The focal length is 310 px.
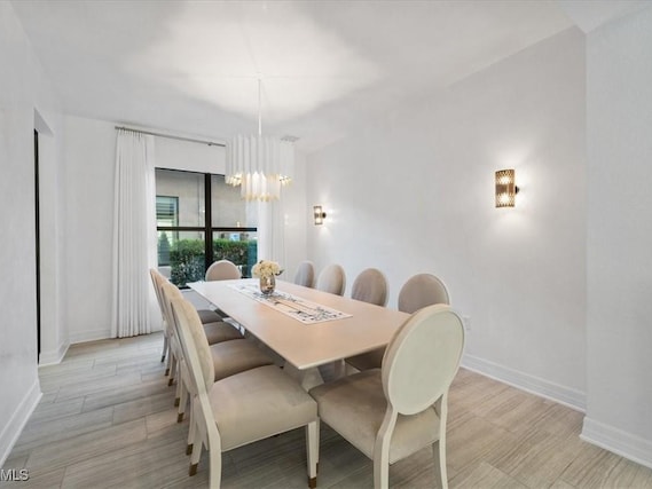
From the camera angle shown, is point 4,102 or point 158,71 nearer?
point 4,102

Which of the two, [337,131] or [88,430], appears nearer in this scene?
[88,430]

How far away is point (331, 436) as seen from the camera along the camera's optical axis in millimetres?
1980

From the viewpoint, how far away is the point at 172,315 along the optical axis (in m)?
1.59

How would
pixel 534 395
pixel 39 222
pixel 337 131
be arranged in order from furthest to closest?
1. pixel 337 131
2. pixel 39 222
3. pixel 534 395

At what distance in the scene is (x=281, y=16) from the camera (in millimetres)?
2066

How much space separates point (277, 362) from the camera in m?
2.55

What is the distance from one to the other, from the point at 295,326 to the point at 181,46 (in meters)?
2.24

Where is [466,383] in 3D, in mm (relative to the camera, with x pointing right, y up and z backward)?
(1203, -1190, -2726)

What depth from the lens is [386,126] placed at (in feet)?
12.5

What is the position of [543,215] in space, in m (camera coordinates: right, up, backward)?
(1.67, 0.22, -2.47)

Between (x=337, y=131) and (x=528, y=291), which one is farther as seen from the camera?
(x=337, y=131)

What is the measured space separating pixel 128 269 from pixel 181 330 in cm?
314

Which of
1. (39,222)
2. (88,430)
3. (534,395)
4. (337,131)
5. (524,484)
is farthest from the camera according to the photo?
(337,131)

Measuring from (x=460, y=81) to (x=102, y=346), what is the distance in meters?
4.76

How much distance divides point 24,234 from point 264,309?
1.81m

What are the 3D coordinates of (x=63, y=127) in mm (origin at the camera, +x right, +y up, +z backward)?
(-3033, 1349, -3501)

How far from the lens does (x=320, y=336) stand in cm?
164

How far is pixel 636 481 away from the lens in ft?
5.39

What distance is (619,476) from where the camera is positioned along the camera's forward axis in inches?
65.9

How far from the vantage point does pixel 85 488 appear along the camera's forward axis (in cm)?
153

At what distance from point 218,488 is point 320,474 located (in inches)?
21.8

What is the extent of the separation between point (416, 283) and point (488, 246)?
95 cm
